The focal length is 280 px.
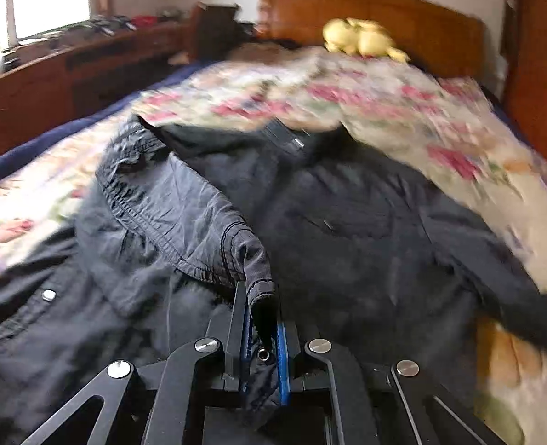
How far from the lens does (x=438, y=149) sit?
1.640 ft

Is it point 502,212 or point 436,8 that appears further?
point 436,8

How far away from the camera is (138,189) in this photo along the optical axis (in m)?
0.22

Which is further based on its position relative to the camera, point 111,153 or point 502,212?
point 502,212

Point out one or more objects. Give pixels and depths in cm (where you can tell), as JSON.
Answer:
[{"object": "large dark navy-black zip jacket", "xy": [356, 228]}, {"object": "floral plush blanket", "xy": [379, 103], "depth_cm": 71.6}, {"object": "dark sleeve", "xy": [190, 223]}]

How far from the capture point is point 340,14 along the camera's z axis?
1328mm

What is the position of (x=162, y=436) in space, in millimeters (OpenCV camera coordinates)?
(-22, 43, 43)

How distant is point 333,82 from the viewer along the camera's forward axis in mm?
881

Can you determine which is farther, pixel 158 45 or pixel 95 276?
pixel 158 45

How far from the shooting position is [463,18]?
104.9 centimetres

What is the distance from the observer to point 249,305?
101mm

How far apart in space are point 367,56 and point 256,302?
4.892 feet

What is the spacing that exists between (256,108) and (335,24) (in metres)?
1.06

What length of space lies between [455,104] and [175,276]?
1022 mm

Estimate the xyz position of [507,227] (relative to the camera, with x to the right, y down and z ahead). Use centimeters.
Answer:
(36.4, 0.9, 33.3)

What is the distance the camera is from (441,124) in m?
0.61

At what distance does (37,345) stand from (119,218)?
0.13 meters

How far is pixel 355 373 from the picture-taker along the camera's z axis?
2.57 inches
